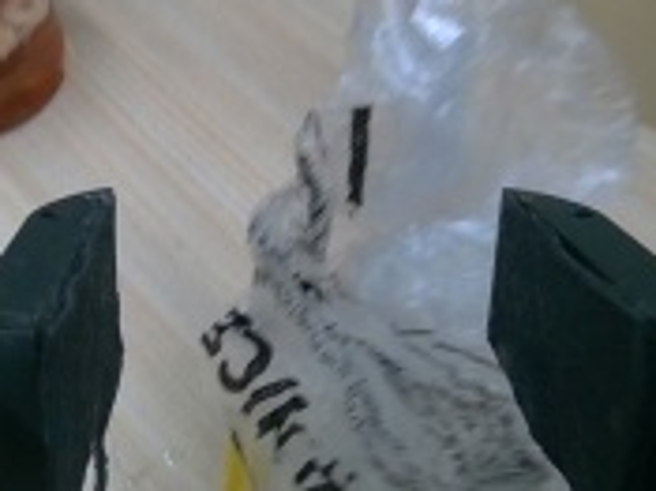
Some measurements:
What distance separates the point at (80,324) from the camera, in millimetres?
80 millimetres

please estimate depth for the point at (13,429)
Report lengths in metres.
0.069 metres

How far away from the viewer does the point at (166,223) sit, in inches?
7.6 inches

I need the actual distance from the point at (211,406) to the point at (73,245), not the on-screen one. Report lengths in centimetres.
9.6 centimetres

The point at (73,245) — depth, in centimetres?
8.3 centimetres

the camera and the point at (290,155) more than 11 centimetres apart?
yes

